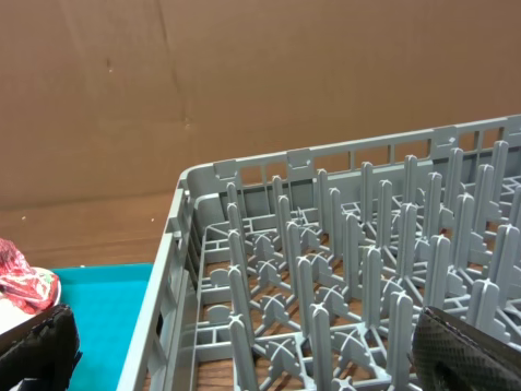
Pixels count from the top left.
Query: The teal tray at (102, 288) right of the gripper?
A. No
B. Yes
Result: A. No
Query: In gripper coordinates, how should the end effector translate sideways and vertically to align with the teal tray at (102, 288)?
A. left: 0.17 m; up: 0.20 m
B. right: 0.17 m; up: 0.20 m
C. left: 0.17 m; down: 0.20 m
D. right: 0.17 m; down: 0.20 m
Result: C. left: 0.17 m; down: 0.20 m
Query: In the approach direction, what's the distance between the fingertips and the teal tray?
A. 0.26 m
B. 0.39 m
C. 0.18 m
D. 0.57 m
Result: A. 0.26 m
